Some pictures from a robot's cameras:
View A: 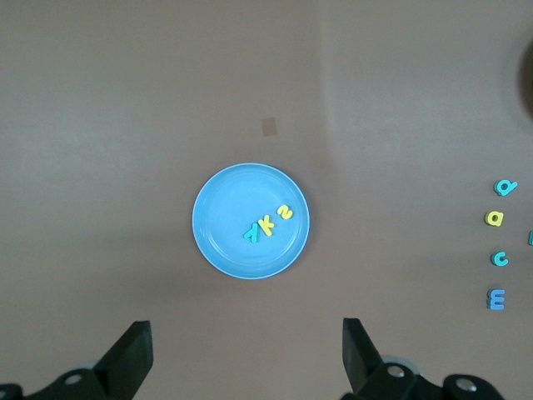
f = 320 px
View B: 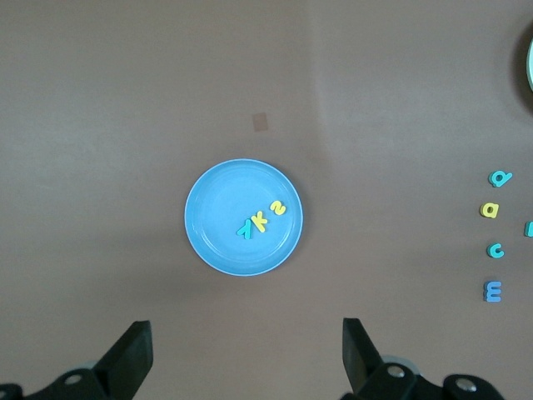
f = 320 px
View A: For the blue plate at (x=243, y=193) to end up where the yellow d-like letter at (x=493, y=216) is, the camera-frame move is 17 inches to the right, 2 inches down and 0 inches back.
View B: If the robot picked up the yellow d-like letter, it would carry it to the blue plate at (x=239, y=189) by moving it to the left in the frame.
